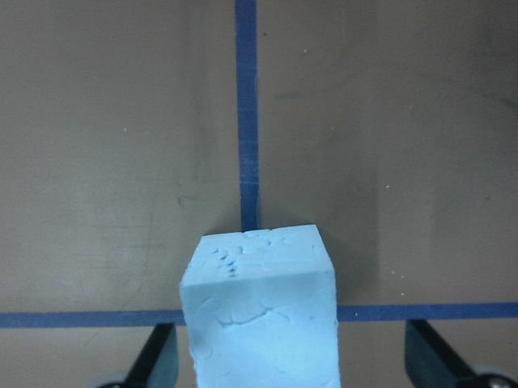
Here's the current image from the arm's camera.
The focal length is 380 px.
Must the end effector translate rightward to align with the block? True or false?
false
Where is the block vertically relative to where my hand is pointing, in the wrist camera image? Roughly is fine. Reply in plain English.
According to the wrist camera, the block sits relative to the claw's center line at 1in up.
